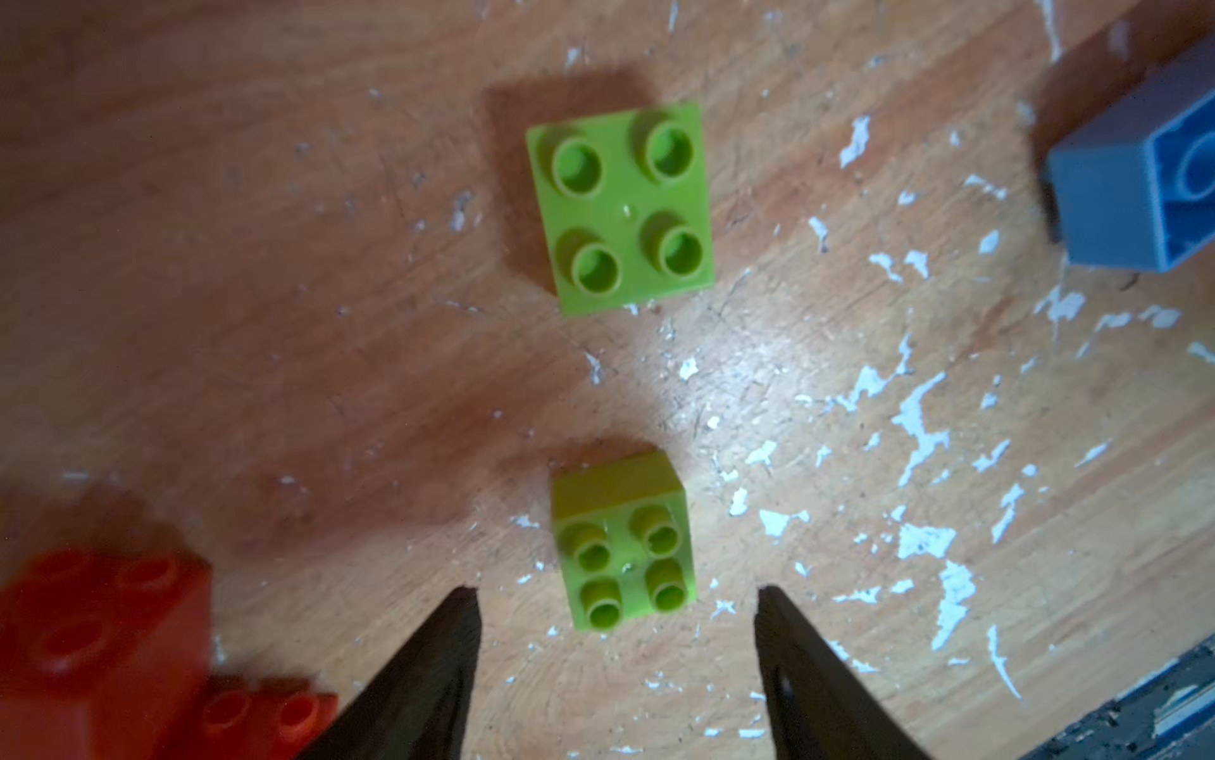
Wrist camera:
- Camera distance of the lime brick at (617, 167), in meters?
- 0.076 m.
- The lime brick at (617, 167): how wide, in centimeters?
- 3.1 cm wide.
